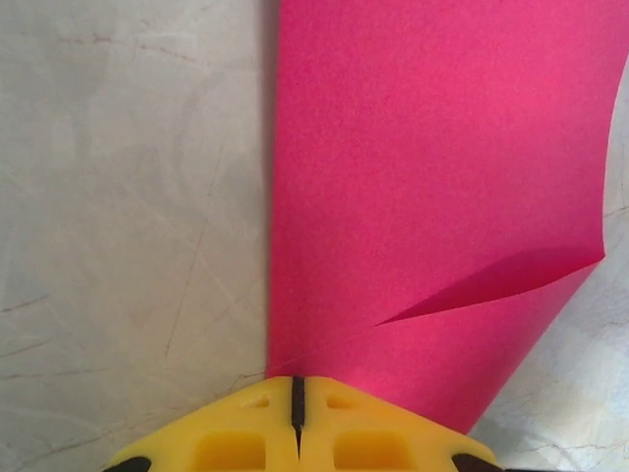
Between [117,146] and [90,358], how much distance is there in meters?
0.032

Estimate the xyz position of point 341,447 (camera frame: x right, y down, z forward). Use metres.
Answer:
(0.004, 0.031, 0.070)

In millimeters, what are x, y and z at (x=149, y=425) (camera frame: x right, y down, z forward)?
(-28, 32, 79)

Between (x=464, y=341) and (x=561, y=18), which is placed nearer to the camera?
(x=561, y=18)

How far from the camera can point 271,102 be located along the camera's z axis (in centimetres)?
7.0

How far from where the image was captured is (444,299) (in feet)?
0.360

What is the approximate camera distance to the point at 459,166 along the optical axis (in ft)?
0.317

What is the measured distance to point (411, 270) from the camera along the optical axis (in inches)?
3.93

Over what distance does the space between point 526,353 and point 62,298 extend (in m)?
0.127

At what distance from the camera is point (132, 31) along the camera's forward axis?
0.056m

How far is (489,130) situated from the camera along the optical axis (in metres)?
0.098

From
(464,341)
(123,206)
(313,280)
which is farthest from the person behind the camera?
(464,341)

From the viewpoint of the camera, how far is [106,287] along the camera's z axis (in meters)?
0.066

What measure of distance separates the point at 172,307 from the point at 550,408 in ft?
0.486

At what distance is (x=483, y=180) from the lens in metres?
0.103

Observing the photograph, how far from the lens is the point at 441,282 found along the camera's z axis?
0.107 metres

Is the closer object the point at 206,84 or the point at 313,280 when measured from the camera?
the point at 206,84

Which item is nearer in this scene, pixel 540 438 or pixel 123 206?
pixel 123 206

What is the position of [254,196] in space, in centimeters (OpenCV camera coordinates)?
(-0.9, -0.6, 7.4)

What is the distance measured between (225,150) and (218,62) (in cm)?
1.2

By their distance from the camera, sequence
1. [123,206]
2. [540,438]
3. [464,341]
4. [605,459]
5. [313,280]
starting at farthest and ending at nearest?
[605,459], [540,438], [464,341], [313,280], [123,206]

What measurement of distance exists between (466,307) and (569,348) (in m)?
0.067

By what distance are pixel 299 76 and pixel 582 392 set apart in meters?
0.169
